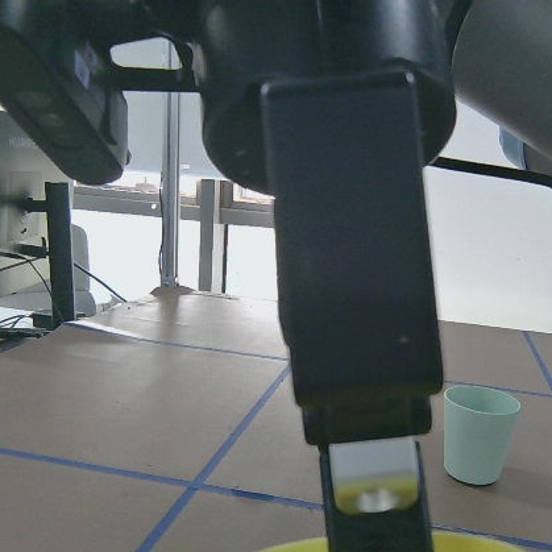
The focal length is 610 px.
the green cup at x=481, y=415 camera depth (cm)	60
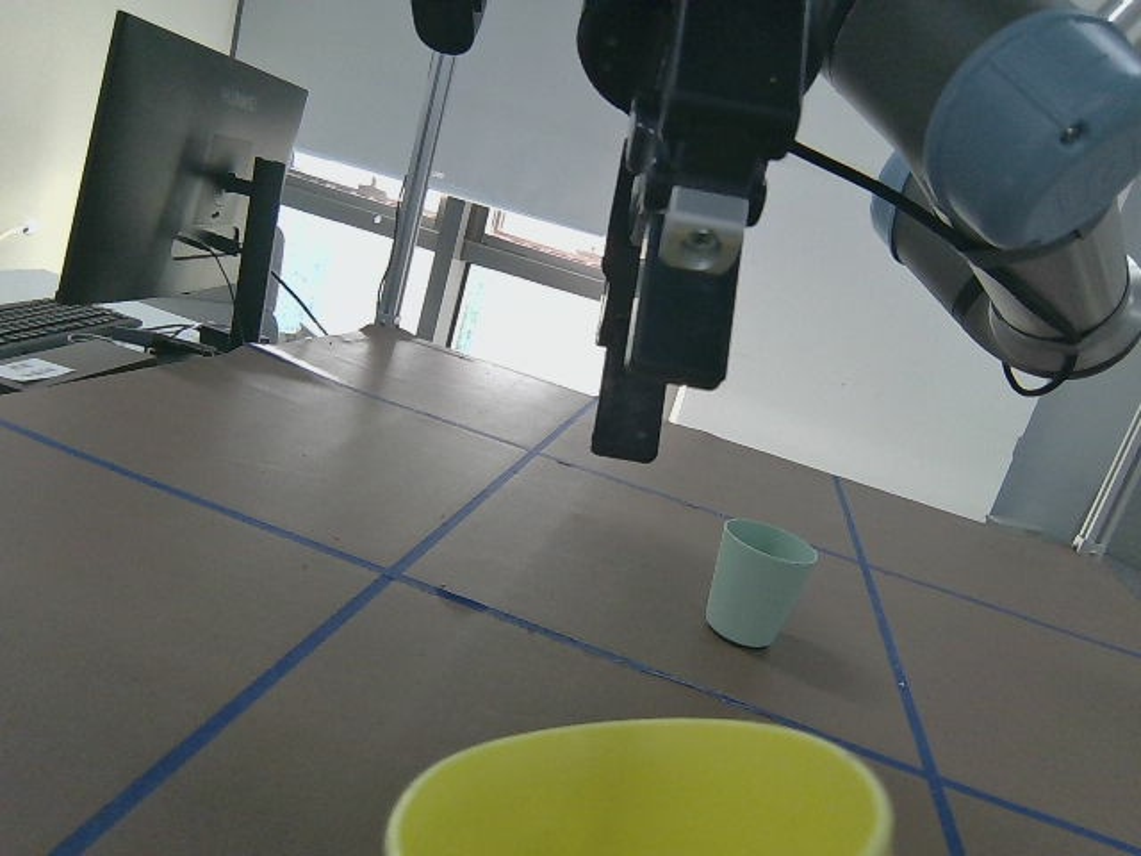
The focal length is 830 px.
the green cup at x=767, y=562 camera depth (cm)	63
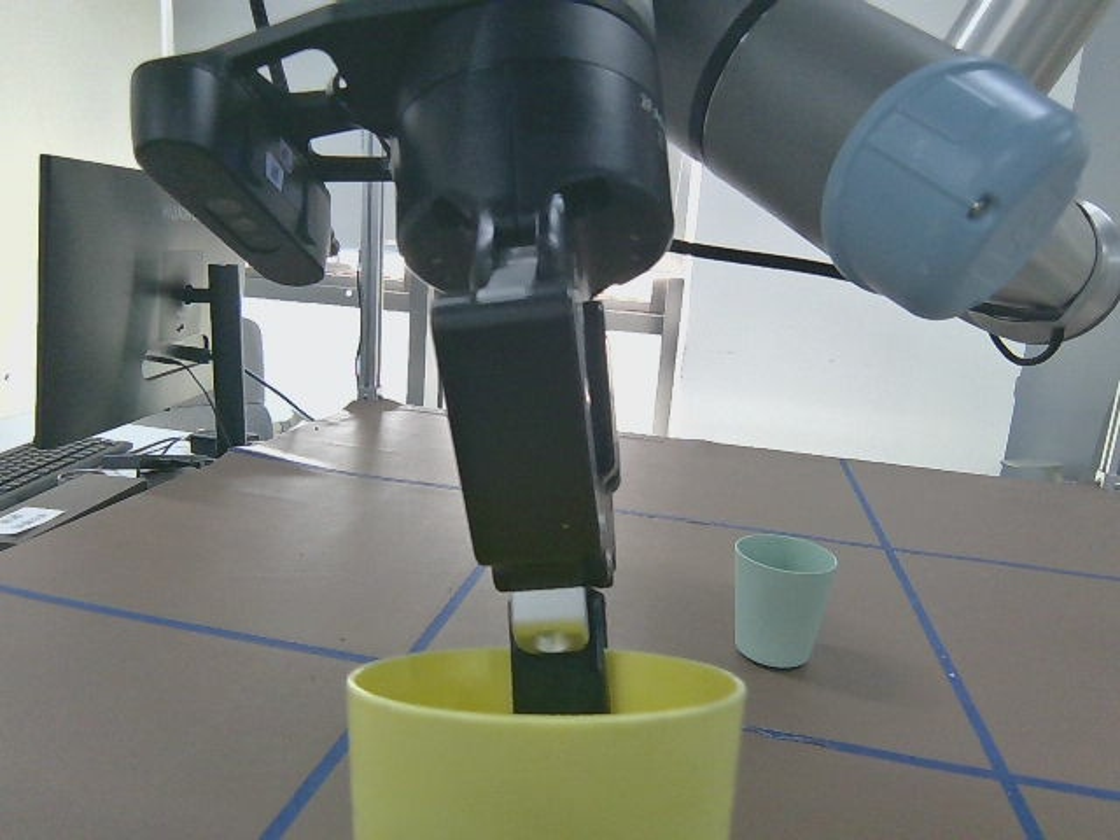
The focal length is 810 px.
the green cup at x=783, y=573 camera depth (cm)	59
